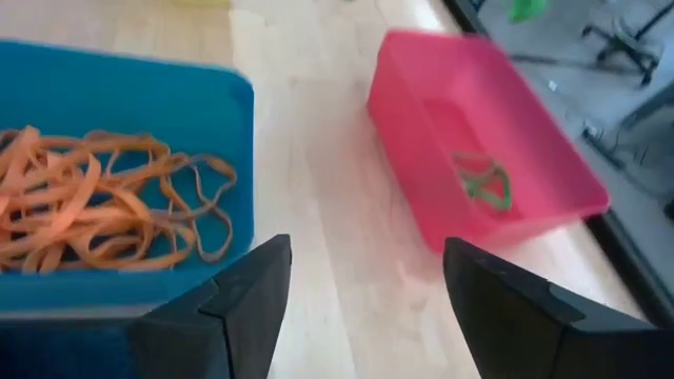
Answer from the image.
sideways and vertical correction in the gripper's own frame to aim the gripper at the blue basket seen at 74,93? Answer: Left 17 cm / up 4 cm.
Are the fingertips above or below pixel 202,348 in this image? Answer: Above.
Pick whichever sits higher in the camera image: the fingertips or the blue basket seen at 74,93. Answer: The blue basket seen at 74,93.
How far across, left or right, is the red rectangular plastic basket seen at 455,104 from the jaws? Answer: Right 11 cm.
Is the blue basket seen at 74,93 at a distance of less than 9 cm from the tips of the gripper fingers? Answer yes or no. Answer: No.
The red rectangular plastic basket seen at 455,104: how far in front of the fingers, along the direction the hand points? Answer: Approximately 27 cm.
